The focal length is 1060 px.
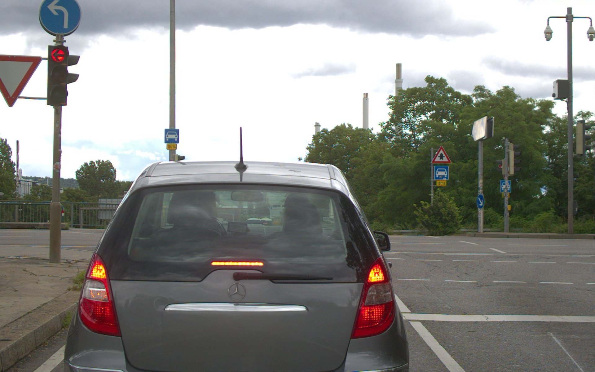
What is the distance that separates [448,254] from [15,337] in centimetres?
1382

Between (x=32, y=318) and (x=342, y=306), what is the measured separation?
5.25 meters

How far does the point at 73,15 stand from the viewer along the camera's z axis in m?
15.3

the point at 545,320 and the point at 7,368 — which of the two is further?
the point at 545,320

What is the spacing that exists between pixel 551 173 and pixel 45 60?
4182 centimetres

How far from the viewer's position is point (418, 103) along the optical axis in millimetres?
73206

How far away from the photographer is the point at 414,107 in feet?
238

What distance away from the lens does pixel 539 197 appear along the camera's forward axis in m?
54.2

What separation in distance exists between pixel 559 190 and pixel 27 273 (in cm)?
4255

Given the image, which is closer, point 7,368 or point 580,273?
point 7,368

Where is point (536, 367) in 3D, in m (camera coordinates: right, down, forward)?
(1.95, 1.48, 8.57)

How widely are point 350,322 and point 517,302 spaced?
27.3ft

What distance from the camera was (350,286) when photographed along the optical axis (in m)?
5.10

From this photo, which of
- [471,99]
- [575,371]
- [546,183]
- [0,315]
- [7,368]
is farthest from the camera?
[471,99]

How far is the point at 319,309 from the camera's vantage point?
16.6 ft

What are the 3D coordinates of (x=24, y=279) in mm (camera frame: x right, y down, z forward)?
(-3319, 1185, 12998)

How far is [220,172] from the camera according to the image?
5.71 meters

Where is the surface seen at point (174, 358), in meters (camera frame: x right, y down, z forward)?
(-0.58, 0.83, 5.04)

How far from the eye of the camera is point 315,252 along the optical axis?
554cm

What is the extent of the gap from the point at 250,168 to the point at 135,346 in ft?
4.13

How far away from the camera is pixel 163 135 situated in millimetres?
43491

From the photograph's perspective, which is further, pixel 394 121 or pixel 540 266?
pixel 394 121

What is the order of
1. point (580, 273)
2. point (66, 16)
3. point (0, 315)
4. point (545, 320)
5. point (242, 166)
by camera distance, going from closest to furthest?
point (242, 166)
point (0, 315)
point (545, 320)
point (66, 16)
point (580, 273)
